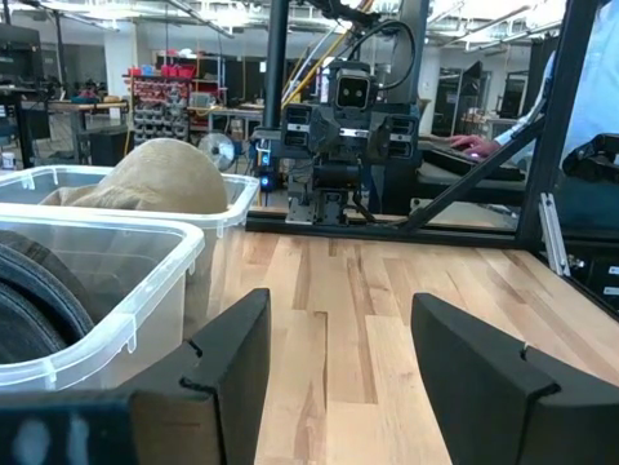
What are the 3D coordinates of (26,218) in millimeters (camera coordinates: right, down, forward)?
(-216, -10, 315)

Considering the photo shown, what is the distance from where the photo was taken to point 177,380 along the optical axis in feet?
0.200

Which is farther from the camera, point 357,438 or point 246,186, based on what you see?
point 246,186

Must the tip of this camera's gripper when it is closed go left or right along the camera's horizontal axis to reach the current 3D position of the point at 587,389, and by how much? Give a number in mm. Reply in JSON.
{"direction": "right", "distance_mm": 31}

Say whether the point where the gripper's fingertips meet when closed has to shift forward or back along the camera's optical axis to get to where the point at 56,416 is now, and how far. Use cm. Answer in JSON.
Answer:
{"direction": "back", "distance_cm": 7.4}

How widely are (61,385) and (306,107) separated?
1.565ft

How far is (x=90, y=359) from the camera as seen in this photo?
0.179 metres

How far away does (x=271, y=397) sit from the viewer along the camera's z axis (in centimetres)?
34.0

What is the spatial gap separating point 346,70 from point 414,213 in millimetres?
267

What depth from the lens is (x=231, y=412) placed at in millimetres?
67

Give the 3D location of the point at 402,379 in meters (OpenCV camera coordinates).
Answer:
(0.083, 0.130, 0.370)

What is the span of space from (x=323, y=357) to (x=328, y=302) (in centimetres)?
10.3

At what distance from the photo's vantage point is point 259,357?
88 millimetres

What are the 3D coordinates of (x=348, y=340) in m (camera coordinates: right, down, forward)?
(0.040, 0.109, 0.421)

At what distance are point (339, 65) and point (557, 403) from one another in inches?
23.19

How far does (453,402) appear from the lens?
0.083m

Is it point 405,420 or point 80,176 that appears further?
point 80,176

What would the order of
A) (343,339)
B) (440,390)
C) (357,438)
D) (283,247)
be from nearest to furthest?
(440,390) → (357,438) → (343,339) → (283,247)

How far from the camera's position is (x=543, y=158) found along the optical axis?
0.685m

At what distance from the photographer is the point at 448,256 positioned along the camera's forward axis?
64.3 cm

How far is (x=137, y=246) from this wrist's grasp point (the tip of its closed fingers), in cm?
26.6

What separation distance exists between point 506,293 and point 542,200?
24.0 cm

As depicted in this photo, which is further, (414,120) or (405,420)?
(414,120)

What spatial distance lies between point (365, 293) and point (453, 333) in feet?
1.440

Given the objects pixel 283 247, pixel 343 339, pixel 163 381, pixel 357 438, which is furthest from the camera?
pixel 283 247

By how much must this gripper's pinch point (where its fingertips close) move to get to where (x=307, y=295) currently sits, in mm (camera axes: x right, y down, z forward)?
(-12, 55, 395)

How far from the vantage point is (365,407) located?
0.335m
